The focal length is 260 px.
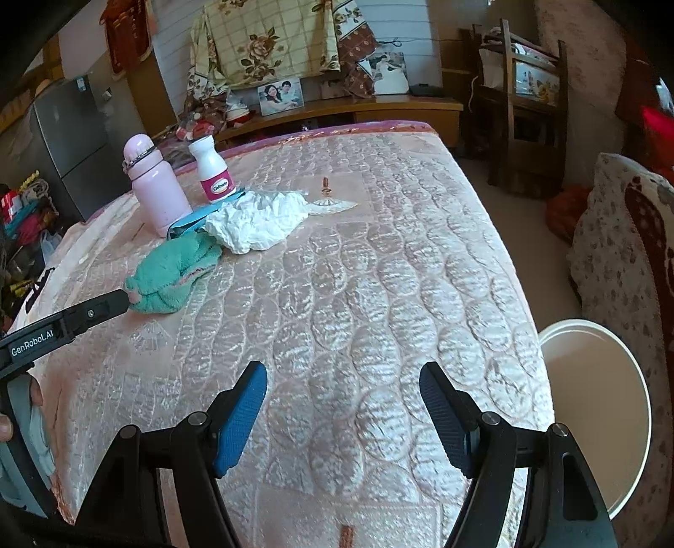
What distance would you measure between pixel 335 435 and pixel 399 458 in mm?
39

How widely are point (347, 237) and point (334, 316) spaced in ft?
0.301

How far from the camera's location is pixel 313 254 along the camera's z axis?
0.781ft

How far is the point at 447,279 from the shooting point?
0.195 metres

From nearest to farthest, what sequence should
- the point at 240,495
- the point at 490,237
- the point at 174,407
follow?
1. the point at 240,495
2. the point at 174,407
3. the point at 490,237

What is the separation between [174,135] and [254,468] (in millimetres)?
1794

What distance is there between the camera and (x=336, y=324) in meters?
0.184

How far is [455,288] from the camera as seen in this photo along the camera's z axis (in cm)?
18.8

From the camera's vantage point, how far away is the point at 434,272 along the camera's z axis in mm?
200

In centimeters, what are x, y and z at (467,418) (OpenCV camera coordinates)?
(4.1, 3.9, 7.0)

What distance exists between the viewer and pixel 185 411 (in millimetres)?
154

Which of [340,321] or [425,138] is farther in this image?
[425,138]

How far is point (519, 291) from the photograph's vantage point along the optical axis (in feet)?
0.574

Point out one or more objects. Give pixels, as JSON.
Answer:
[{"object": "white bucket", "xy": [598, 405]}]

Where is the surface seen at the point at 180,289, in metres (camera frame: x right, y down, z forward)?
(-0.144, -0.008, 0.204)

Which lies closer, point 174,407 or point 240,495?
point 240,495

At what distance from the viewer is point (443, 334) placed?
16.5 centimetres

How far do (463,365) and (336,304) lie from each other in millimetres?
101
